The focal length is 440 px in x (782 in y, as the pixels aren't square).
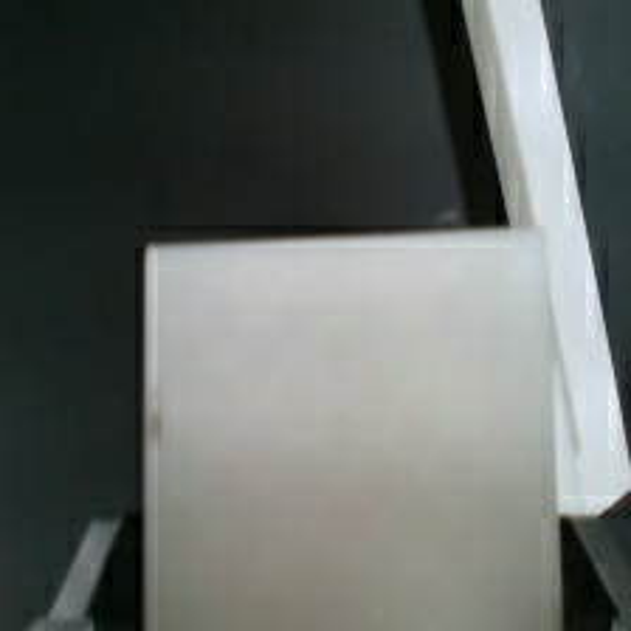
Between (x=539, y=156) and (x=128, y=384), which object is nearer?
(x=539, y=156)

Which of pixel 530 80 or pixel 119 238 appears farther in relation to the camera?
pixel 119 238

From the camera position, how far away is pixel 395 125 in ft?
0.737

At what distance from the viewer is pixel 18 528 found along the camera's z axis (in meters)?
0.245

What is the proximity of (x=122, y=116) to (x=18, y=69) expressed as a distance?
0.181ft

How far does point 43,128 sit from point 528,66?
0.767 ft

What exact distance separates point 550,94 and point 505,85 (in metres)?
0.019

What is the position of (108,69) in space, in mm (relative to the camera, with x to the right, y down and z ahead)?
(-106, -68, 225)

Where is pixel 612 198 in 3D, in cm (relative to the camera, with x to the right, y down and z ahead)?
(14.8, -3.2, 22.5)

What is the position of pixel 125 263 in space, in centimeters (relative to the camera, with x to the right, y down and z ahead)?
(-10.1, -1.4, 23.2)

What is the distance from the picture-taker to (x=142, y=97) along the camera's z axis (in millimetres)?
226

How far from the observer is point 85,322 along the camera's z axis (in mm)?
235

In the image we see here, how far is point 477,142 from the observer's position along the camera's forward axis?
0.225 meters

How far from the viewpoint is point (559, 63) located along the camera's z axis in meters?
0.221

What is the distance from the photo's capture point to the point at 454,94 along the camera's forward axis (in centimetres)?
22.3

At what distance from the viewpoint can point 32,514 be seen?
0.244m

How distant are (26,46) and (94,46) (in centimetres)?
3.5

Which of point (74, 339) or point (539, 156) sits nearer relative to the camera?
point (539, 156)

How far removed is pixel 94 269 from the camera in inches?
9.17

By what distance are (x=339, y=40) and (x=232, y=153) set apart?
0.205ft
